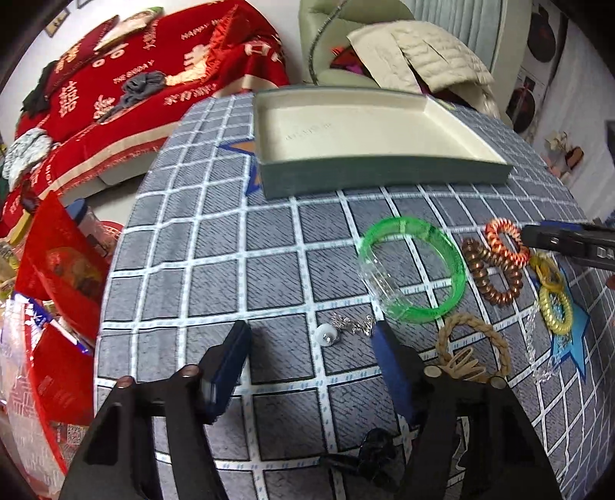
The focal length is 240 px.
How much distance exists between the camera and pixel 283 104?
0.29 meters

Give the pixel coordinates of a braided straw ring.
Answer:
(475, 346)

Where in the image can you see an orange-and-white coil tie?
(506, 240)

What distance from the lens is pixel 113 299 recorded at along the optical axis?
0.431 feet

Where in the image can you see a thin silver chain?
(354,325)

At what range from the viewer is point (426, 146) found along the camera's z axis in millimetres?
242

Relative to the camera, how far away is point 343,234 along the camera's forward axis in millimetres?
165

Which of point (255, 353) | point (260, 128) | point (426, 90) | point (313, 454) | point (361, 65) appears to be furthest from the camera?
point (361, 65)

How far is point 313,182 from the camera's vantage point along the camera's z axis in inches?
6.95

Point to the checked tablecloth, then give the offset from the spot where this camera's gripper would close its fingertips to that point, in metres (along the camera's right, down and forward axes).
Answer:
[215,246], offset (-0.066, -0.046, 0.027)

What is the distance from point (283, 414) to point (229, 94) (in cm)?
93.3

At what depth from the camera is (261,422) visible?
10.0 cm

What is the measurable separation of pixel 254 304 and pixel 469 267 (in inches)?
5.81

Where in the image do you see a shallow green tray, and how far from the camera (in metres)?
[384,177], 0.184 metres

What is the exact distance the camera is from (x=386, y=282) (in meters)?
0.14

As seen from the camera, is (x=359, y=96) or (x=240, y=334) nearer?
(x=240, y=334)

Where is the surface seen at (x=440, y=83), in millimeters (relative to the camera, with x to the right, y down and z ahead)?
(377, -521, 462)

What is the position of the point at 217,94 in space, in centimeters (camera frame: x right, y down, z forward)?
(-33.5, -60.7, 64.7)

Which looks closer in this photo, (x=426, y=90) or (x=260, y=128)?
(x=260, y=128)

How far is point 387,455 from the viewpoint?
0.08m

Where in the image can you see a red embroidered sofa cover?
[138,54]

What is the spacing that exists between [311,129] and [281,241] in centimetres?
16.8

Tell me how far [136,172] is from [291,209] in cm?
116.6
